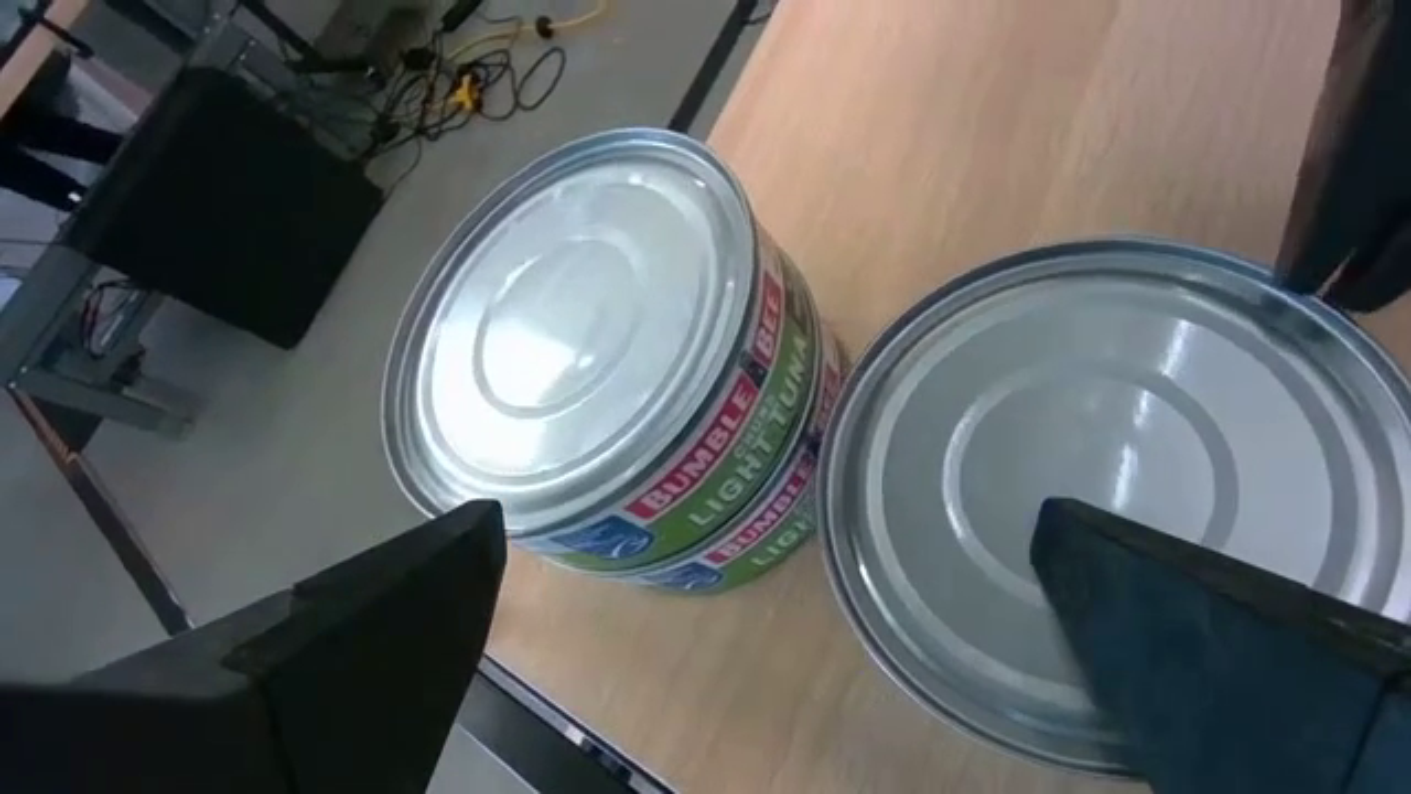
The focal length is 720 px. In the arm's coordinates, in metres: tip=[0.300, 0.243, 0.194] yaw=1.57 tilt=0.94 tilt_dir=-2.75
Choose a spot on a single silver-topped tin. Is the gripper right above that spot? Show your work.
Single silver-topped tin: pixel (1103, 486)
Spot straight below the gripper: (819, 557)
Gap right in the image ≈ 0.046 m
Gap up in the image ≈ 0.006 m
Image right, in the arm's axes = (cos(yaw), sin(yaw)) = (cos(1.57), sin(1.57)) = (0.001, 1.000)
Image up, in the arm's axes = (-sin(yaw), cos(yaw)) = (-1.000, 0.001)
Move = gap right × image right + gap up × image up = 0.046 × (0.001, 1.000) + 0.006 × (-1.000, 0.001) = (-0.006, 0.046) m
Target = tip + move = (0.300, 0.243) + (-0.006, 0.046) = (0.294, 0.289) m
Distance to move = √((-0.006)² + 0.046²) = 0.046 m
Lined up (within 0.02 m)? 0.046 ≥ 0.02, so no
